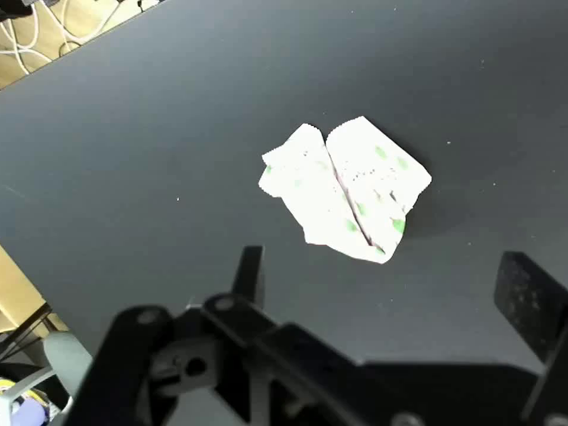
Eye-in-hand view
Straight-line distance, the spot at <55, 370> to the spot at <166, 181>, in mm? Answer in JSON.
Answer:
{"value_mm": 1291}
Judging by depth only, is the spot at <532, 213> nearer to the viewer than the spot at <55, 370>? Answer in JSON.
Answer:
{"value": true}
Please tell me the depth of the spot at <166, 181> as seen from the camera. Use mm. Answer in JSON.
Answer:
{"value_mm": 531}
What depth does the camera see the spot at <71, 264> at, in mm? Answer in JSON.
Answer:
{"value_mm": 674}
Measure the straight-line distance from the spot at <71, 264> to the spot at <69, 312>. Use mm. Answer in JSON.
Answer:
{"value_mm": 119}
